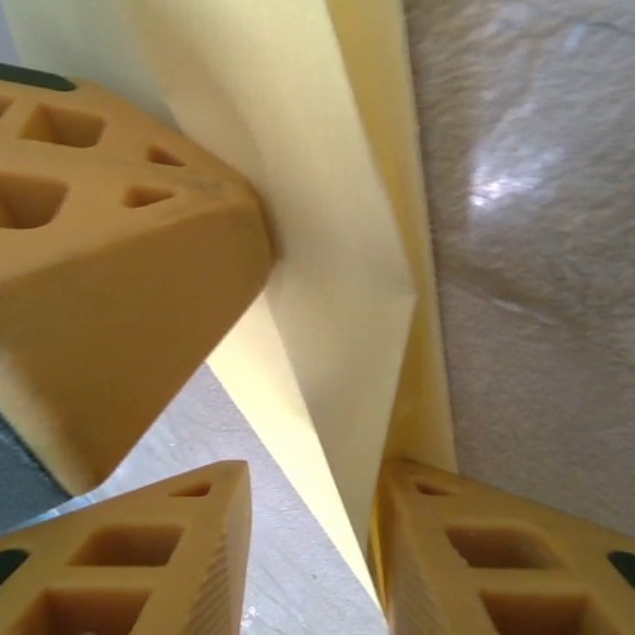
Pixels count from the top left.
**Question:** How much must you move, and which ways, to put your fingers on the paper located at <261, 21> in cm?
**Answer:** Left by 0.7 cm; up by 6.8 cm; forward by 0.2 cm.

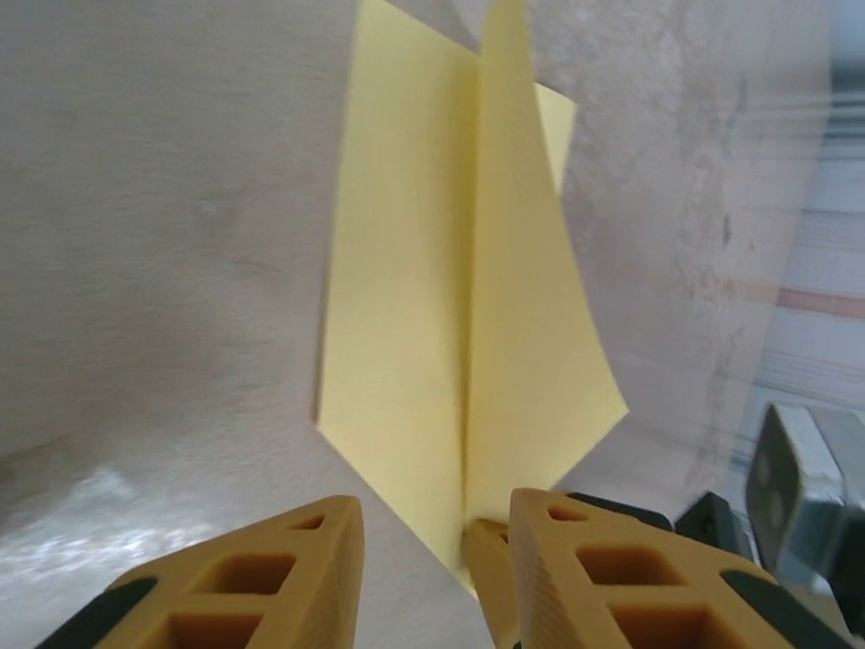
**Question:** How much must you move, and which ways, to put your fingers on the paper located at <400, 337> in cm?
**Answer:** Left by 0.9 cm; up by 0.3 cm; forward by 6.1 cm.

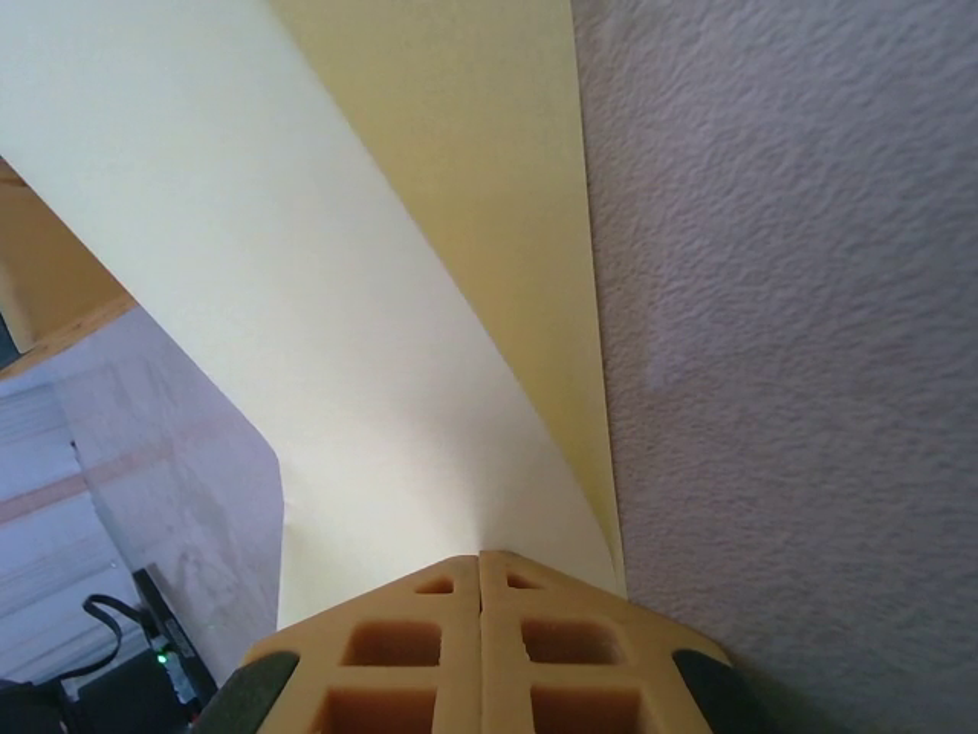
**Question:** How much must you move, and which ways, to put your fingers on the paper located at <219, 95> in cm?
**Answer:** Left by 4.2 cm; up by 6.8 cm; forward by 3.3 cm.

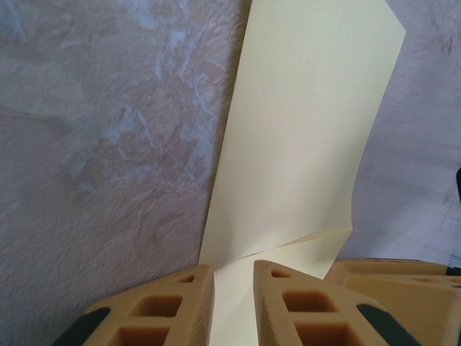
**Question:** How much must you move, and which ways, to put your fingers on the paper located at <318, 60> in cm?
**Answer:** Right by 3.2 cm; up by 6.3 cm; forward by 4.0 cm.

